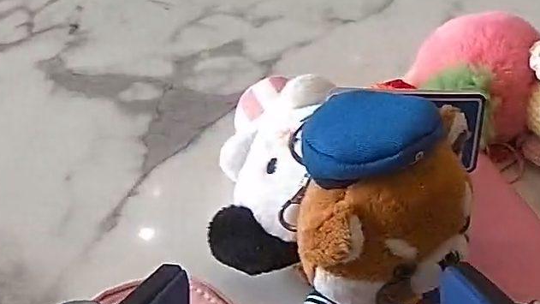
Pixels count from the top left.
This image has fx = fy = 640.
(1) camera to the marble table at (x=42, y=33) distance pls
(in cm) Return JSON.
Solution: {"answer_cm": 45.8}
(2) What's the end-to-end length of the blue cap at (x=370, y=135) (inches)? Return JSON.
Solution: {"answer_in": 1.9}
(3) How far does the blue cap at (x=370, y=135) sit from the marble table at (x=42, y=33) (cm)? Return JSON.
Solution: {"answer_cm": 35.0}
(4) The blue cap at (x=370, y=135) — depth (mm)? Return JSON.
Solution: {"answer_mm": 204}
